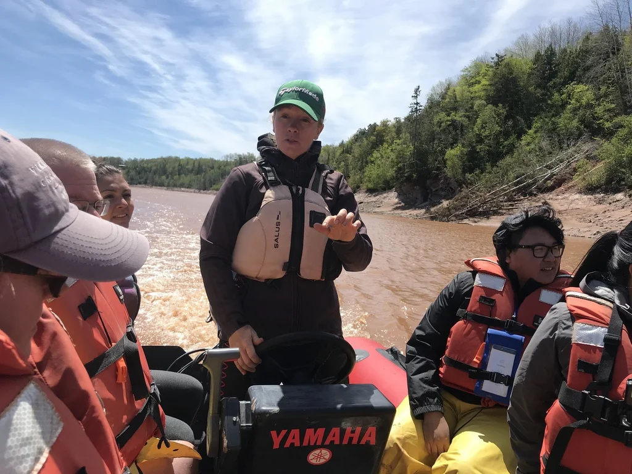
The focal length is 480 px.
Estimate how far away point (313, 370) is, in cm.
102.6
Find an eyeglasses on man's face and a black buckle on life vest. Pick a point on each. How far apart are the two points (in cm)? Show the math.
Eyeglasses on man's face: at (544, 250), depth: about 128.9 cm
Black buckle on life vest: at (600, 407), depth: about 90.5 cm
Gap across the image: about 29.3 cm
Depth gap = 128.9 - 90.5 = 38.4 cm
Distance = sqrt(gap across the image^2 + depth gap^2) = sqrt(29.3^2 + 38.4^2) = 48.3 cm
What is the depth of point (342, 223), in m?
1.009
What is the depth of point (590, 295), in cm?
99.3
